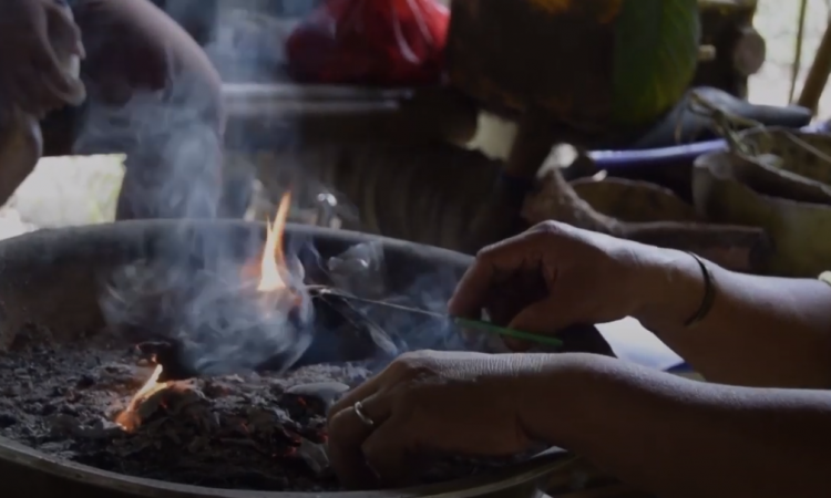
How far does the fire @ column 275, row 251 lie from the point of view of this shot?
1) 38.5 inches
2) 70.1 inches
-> 1
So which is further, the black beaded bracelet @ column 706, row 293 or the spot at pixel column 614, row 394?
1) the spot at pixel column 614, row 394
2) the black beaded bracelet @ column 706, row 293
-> 2
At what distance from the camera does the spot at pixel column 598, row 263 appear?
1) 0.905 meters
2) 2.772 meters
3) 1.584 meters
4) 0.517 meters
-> 1
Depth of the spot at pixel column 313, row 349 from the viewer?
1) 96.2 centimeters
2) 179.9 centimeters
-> 1
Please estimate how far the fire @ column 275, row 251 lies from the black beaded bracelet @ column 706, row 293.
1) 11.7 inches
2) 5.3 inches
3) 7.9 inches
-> 1
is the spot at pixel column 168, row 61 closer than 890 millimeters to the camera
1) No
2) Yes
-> 1
